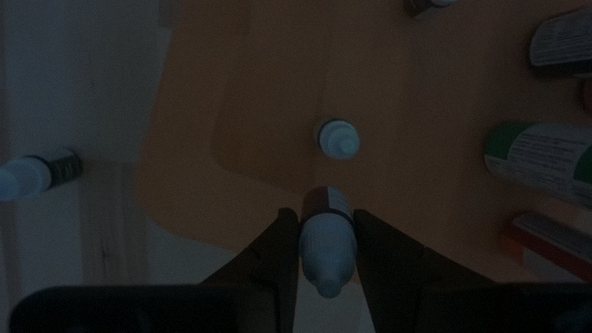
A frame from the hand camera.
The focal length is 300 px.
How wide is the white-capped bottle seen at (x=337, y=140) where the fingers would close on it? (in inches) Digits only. 0.8
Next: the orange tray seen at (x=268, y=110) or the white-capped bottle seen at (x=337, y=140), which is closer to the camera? white-capped bottle
